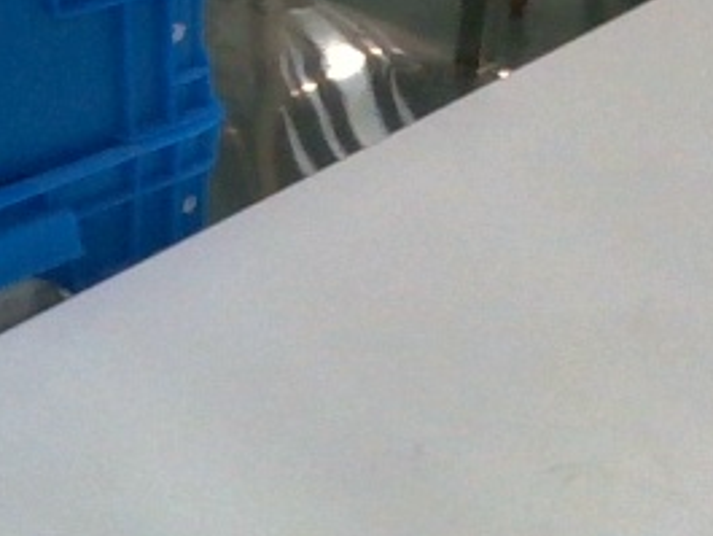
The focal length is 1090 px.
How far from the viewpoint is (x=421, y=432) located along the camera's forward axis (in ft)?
1.542

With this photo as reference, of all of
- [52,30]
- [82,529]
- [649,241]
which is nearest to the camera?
[82,529]

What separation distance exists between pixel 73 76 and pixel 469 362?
0.762ft

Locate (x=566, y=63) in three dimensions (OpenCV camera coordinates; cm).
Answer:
(15.1, -15.0, 80.5)

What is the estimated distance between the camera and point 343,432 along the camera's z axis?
0.468m

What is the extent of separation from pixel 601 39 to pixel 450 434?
467mm

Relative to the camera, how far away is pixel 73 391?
1.558 feet

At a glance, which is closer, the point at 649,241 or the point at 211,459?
the point at 211,459

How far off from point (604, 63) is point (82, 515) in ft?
1.783

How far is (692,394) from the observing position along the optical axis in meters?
0.506

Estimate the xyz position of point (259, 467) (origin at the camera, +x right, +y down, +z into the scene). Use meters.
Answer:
(-0.040, 0.080, 0.447)

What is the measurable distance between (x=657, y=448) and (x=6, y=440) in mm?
269

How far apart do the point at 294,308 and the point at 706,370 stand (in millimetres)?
191

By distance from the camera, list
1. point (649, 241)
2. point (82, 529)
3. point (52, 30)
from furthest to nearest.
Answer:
point (649, 241) > point (52, 30) > point (82, 529)

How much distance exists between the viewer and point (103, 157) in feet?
1.792

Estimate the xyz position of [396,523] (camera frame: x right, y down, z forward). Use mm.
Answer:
(14, 96, 427)

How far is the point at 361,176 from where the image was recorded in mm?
647

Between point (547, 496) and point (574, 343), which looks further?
point (574, 343)

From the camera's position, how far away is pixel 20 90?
0.497m

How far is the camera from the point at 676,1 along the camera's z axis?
91.2cm

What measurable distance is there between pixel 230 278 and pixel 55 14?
0.520 ft

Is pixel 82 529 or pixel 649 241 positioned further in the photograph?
pixel 649 241

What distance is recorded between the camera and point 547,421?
0.483m
